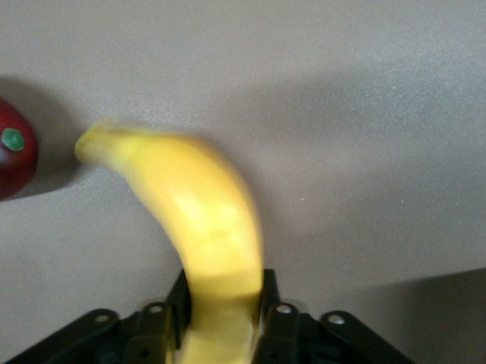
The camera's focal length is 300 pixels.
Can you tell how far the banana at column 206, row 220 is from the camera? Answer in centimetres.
12.4 centimetres
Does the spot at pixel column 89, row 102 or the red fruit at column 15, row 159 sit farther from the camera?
the spot at pixel column 89, row 102
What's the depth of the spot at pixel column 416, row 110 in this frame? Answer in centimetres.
14.9 centimetres
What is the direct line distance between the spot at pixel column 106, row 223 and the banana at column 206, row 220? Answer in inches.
2.9 inches
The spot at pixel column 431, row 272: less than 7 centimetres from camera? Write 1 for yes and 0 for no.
0
